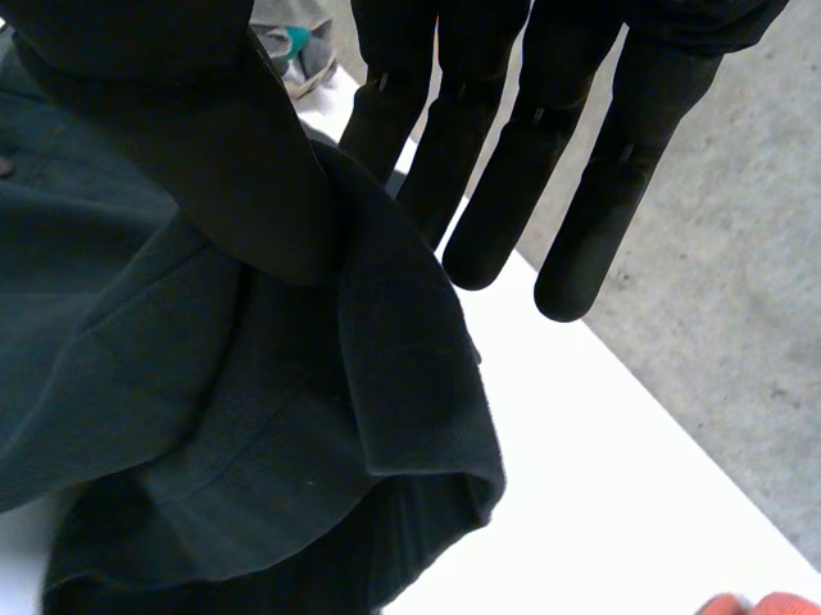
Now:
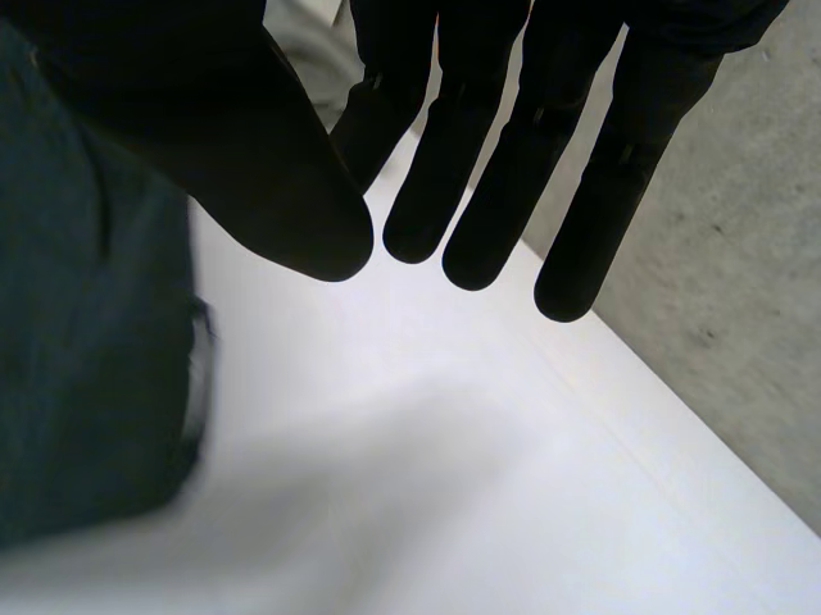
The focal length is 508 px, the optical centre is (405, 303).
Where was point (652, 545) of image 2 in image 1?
[570, 454]
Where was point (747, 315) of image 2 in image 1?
[658, 259]
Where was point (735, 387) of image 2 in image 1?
[646, 325]
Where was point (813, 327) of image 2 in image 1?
[713, 269]
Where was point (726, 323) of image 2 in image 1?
[641, 267]
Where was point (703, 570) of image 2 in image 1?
[612, 476]
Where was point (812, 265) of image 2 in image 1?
[714, 213]
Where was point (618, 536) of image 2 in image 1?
[541, 445]
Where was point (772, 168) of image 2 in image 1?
[686, 122]
